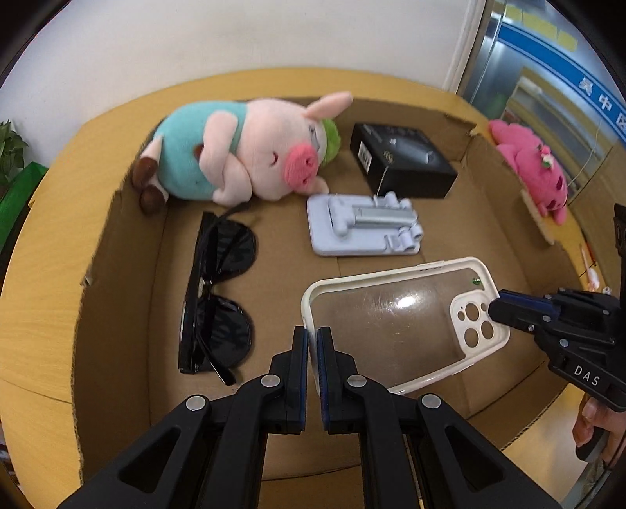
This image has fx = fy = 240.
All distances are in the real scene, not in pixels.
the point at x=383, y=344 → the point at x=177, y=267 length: 0.184 metres.
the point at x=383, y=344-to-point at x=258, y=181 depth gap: 0.043 metres.
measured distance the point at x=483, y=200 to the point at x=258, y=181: 0.319 metres.
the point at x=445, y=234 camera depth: 0.240 metres.
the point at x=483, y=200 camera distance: 0.283 metres.
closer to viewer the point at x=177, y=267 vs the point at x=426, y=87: The point at x=177, y=267.
